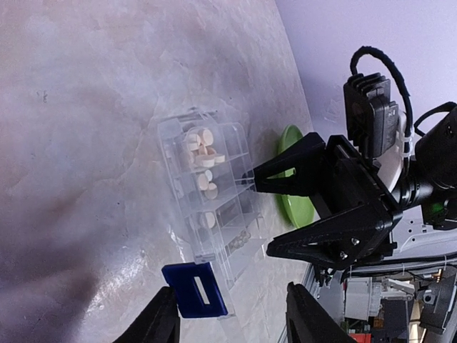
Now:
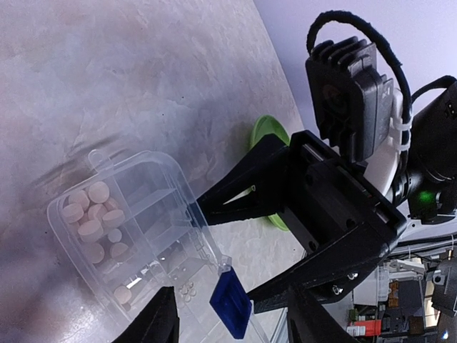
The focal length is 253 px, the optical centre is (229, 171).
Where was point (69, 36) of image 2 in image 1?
[146, 23]
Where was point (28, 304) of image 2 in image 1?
[93, 274]
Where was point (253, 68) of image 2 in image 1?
[280, 80]
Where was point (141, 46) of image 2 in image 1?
[200, 45]
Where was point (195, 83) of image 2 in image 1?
[239, 87]
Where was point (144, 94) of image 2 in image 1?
[203, 90]
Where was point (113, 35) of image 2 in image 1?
[180, 31]
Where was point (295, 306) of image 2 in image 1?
on the gripper
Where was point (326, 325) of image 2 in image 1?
on the gripper
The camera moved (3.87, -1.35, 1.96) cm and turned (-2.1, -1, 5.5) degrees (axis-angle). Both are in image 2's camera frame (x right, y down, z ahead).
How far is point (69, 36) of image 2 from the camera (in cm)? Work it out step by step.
Match in image 1: (146, 23)
Lens distortion: too large to triangulate
Depth by eye ≈ 12.3 cm
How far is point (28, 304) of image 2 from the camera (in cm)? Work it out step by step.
Match in image 1: (93, 274)
Lens distortion: too large to triangulate
Depth by eye ≈ 8.0 cm
